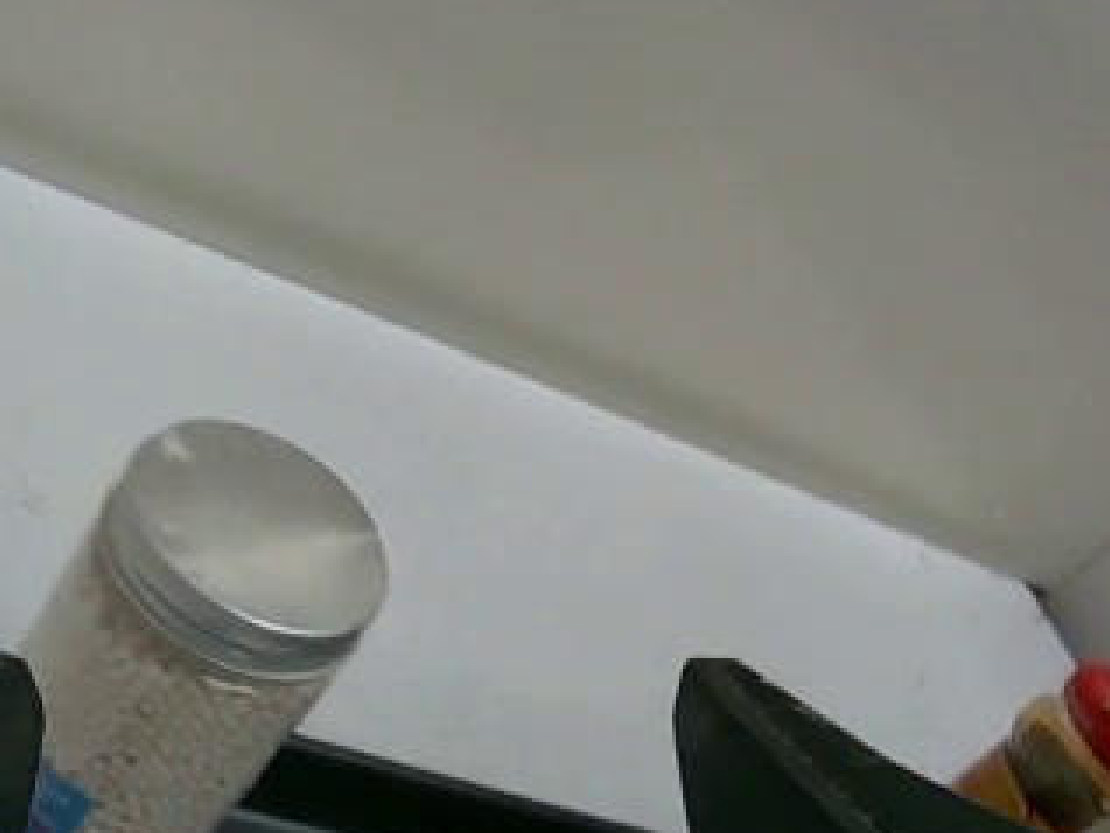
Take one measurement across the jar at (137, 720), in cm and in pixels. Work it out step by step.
Real span: about 5.5 cm
Edge pixels: (23, 647), (247, 790)
Span in pixels = sqrt((247 - 23)^2 + (790 - 647)^2) = 266 px
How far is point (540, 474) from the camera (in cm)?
66.2
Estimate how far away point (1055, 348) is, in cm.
79.8
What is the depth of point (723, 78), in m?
0.651
